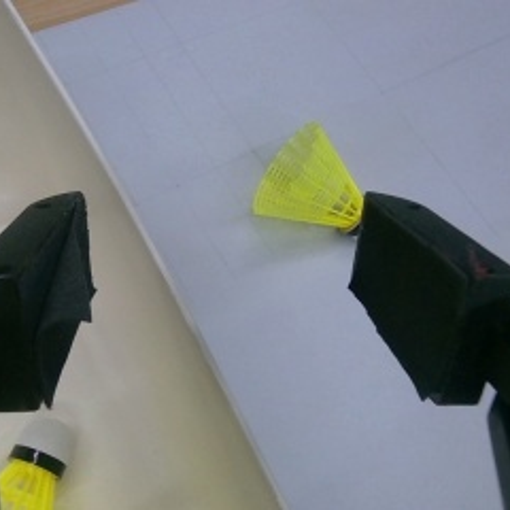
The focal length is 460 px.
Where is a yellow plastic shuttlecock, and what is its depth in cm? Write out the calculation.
Pixel: (309, 194)
Endpoints: (305, 221), (322, 127)
Size in pixels = √((322 - 305)² + (221 - 127)²) = 96 px
Physical size ≈ 5.5 cm
Distance = focal length × physical size / size in pixels = 460 × 5.5 / 96 = 26.4 cm
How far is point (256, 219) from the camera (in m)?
0.299
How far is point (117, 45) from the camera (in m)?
0.332
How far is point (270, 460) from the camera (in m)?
0.249
